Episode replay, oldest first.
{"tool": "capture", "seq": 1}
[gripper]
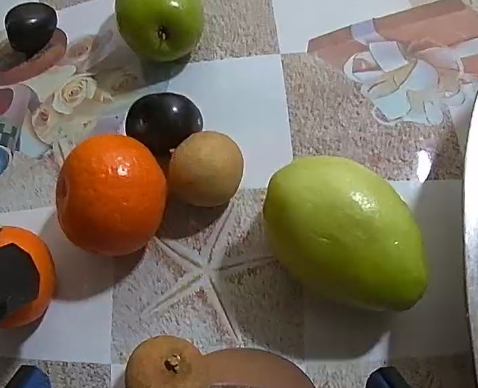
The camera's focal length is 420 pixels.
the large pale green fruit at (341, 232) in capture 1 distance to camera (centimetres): 10.3
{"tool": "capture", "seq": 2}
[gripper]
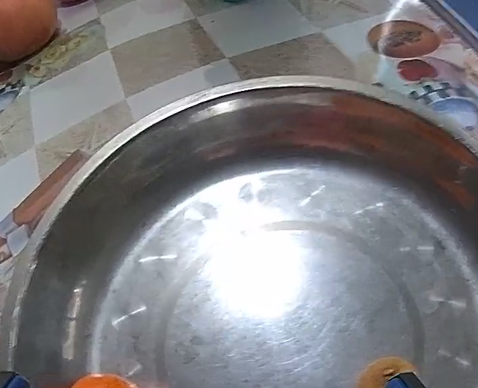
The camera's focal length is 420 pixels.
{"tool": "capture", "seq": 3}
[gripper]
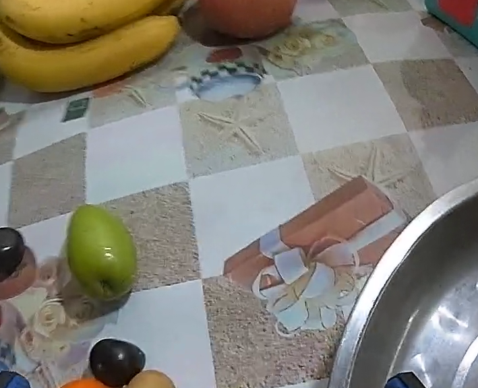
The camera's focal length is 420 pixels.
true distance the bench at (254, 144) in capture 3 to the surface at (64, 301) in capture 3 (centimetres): 14.5
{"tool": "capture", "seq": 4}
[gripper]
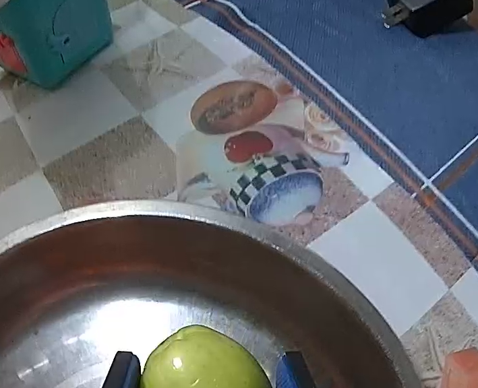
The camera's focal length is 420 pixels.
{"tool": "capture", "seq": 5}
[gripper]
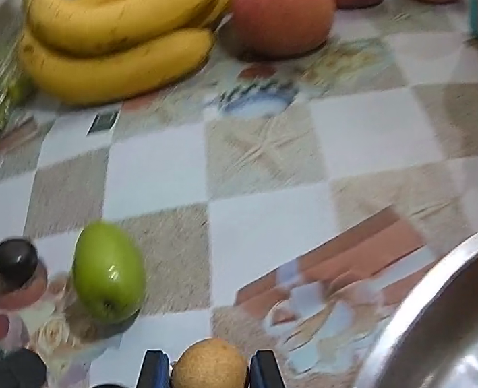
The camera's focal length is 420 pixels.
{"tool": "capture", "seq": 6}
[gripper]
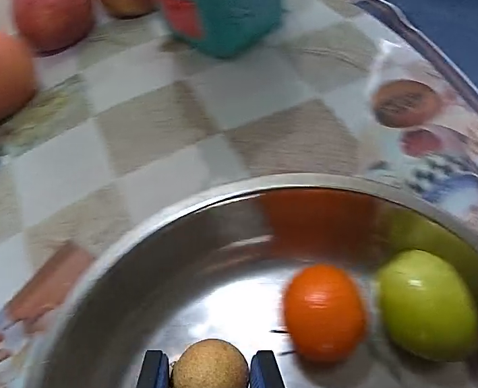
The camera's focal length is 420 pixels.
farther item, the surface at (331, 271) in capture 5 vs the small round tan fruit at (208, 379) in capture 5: surface at (331, 271) in capture 5
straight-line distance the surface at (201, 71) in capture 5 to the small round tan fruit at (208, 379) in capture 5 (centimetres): 24.2
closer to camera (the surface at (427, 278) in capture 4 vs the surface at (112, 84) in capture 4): surface at (427, 278) in capture 4
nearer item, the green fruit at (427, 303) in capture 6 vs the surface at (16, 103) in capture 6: green fruit at (427, 303) in capture 6
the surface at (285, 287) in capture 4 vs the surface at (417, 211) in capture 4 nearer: surface at (285, 287) in capture 4
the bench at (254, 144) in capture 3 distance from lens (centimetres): 24.7
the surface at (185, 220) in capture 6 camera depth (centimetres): 18.1
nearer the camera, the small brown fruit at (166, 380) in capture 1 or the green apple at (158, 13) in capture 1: small brown fruit
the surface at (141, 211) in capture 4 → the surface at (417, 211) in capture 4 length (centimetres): 14.1
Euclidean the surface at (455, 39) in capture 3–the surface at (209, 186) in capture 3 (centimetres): 22.1
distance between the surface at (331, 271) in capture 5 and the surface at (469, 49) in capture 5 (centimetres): 20.2
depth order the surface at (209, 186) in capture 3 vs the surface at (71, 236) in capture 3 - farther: surface at (209, 186) in capture 3
